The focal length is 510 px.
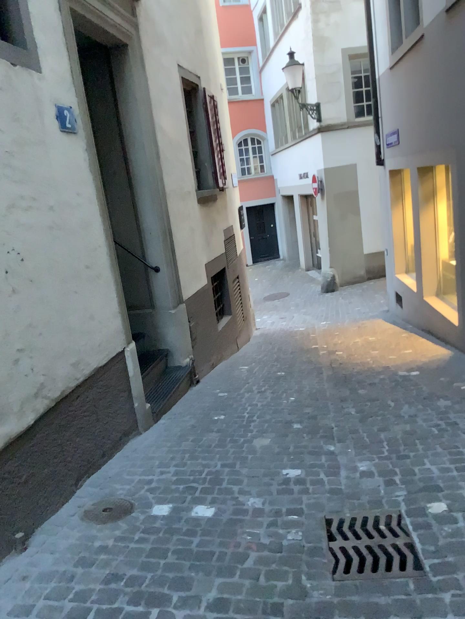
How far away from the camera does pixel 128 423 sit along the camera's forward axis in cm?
376

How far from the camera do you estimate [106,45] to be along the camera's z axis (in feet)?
14.1

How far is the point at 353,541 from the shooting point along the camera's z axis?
227cm

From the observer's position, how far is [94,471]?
3141 millimetres

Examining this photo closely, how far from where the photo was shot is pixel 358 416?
390 centimetres

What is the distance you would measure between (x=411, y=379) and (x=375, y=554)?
103 inches

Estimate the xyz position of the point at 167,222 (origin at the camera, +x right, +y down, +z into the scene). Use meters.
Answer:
(-0.62, -0.78, 4.97)

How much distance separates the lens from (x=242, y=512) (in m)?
2.59

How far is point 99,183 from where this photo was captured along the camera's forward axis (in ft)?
12.0

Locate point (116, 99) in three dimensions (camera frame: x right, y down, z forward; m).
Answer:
(-1.02, -1.80, 4.55)

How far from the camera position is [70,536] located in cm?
244

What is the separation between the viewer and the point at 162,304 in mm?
4953

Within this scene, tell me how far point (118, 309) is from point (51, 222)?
0.95 metres

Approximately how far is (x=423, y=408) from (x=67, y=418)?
2547mm

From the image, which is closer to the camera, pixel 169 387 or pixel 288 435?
pixel 288 435

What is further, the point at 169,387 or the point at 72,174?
the point at 169,387

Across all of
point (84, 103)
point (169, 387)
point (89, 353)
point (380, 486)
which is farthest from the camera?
point (169, 387)

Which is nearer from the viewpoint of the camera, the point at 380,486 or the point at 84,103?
the point at 380,486

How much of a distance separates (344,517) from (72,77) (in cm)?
303

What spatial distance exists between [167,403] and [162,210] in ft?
5.96

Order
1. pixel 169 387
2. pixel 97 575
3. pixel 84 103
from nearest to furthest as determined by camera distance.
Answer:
pixel 97 575 < pixel 84 103 < pixel 169 387

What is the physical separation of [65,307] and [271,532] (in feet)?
5.45

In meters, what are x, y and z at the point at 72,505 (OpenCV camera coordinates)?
(-0.85, 1.09, 2.76)
